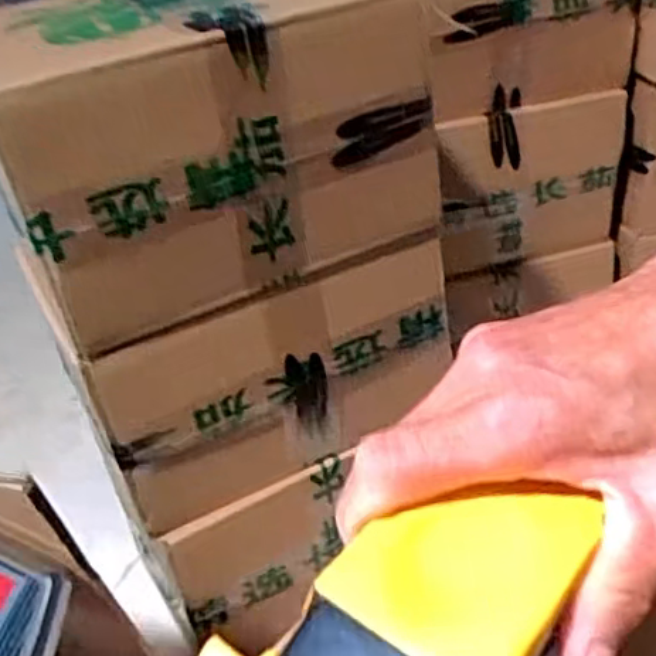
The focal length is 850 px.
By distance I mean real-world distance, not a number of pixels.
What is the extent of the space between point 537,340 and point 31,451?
0.95 metres

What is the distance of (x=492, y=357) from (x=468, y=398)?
0.55 inches

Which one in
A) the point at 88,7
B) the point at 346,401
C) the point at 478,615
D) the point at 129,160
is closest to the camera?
the point at 478,615

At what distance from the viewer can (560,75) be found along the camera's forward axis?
865 millimetres

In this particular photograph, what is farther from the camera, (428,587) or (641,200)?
(641,200)

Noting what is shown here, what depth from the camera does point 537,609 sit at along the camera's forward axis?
0.21m

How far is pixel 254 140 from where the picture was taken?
1.828 feet

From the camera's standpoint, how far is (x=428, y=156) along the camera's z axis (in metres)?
0.62

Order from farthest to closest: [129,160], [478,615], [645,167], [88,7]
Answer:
[645,167] → [88,7] → [129,160] → [478,615]

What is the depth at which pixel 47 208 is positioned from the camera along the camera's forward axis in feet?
1.70

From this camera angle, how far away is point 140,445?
62.4 cm

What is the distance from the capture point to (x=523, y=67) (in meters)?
0.85

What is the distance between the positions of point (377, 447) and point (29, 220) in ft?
1.16

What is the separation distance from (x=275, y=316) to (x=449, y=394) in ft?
1.29

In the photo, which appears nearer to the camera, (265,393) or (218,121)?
(218,121)

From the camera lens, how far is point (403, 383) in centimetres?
72.8

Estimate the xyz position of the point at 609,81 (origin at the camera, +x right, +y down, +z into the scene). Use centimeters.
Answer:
(29.4, -25.7, 87.5)

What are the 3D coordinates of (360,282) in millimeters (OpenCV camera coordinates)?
(25, -35, 655)

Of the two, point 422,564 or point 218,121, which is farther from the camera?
point 218,121

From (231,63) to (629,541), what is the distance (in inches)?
15.79

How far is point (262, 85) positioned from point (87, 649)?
390 mm

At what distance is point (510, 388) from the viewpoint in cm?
23.3

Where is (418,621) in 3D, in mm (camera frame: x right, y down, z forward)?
(23, 75, 217)
